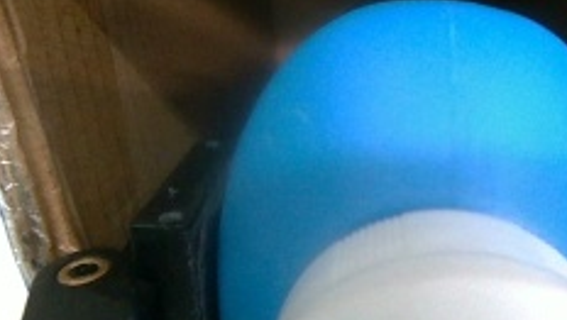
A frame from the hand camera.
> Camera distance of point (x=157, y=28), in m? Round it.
Estimated at 0.09 metres.
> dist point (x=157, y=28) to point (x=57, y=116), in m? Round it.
About 0.03 metres, straight-line.
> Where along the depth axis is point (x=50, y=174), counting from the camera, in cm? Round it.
6 centimetres from the camera.
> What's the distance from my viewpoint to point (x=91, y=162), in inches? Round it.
Around 3 inches.
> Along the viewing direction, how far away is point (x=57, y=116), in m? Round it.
Roughly 0.07 metres.
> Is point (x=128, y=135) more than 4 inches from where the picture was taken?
No.
